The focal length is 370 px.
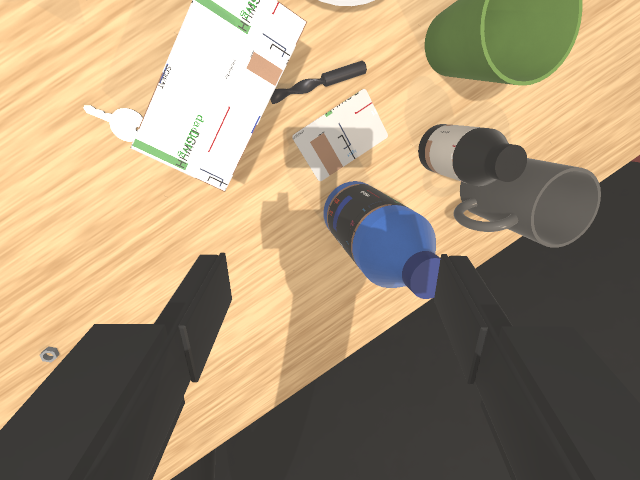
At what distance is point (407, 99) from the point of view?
36.7cm

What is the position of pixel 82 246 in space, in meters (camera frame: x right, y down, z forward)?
(-0.220, 0.006, 0.346)

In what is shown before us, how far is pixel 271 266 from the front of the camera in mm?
396

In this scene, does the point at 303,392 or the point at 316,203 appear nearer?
the point at 316,203

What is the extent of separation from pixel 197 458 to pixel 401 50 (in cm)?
52.3

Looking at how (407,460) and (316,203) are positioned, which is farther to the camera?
(407,460)

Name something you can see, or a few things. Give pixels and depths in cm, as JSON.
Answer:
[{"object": "mug", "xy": [521, 196], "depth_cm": 32.6}, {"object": "cup", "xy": [510, 39], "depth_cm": 32.5}, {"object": "card", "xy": [340, 135], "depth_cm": 36.4}, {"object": "key", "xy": [119, 121], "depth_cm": 31.5}, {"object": "bottle", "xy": [384, 238], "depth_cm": 26.6}, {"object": "box", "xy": [217, 85], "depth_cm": 25.4}]

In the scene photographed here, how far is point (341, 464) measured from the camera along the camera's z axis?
25.88 inches

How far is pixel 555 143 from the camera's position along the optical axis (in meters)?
0.424

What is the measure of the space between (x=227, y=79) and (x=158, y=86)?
0.148 feet

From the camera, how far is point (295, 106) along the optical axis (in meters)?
0.346

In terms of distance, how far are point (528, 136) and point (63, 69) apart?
459 mm

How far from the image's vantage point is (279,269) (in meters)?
0.399

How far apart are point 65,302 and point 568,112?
574mm

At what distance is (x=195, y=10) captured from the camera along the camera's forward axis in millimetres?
236

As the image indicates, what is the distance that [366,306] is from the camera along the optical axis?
442 millimetres

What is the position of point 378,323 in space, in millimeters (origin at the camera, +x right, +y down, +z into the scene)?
(73, 104, 454)

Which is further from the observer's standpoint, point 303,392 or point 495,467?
point 303,392
